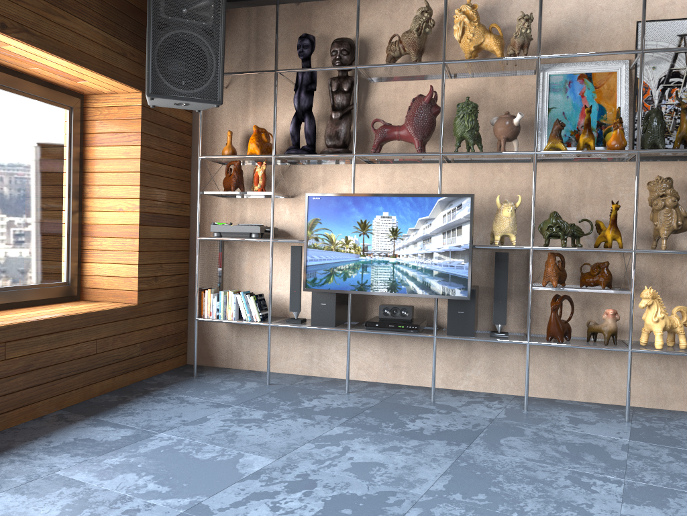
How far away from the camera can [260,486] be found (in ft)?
7.85

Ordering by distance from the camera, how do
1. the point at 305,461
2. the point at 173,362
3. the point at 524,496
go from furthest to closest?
the point at 173,362 → the point at 305,461 → the point at 524,496

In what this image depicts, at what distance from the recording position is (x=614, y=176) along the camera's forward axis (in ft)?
12.4

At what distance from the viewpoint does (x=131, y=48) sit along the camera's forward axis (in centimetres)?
386

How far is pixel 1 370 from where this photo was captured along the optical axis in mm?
2958

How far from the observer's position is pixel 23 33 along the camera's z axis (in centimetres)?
302

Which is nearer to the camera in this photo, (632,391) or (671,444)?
(671,444)

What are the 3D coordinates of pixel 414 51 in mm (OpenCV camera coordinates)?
(467, -1341, 3890)

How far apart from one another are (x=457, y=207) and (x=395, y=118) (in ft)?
3.12

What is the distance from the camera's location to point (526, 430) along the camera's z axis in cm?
323

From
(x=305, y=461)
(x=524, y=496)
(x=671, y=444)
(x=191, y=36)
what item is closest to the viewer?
(x=524, y=496)

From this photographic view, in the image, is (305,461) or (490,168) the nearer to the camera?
(305,461)

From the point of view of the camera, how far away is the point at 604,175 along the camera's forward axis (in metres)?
3.81

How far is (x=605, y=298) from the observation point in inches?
150

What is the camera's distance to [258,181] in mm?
4252

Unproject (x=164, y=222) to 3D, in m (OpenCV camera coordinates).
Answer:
(-1.29, -0.24, 4.29)

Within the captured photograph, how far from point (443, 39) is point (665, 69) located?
1376 millimetres

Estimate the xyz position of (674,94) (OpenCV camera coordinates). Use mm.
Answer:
(2031, -994, 3649)

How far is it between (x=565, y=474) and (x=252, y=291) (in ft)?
8.53

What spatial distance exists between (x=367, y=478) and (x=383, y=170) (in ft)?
7.54

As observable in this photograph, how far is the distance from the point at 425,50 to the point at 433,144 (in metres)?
0.65

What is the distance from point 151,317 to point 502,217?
97.3 inches

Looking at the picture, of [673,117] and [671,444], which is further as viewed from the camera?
[673,117]
